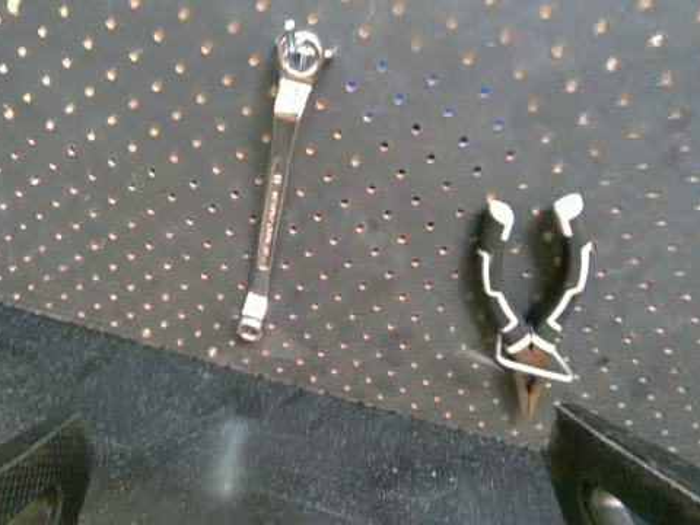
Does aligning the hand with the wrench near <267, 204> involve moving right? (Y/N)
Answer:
N
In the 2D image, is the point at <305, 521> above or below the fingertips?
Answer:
below
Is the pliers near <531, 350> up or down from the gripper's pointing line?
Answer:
down
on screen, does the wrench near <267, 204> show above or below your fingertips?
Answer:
above
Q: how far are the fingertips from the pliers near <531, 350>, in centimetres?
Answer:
23.3
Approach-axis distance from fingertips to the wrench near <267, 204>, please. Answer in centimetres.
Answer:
18.8
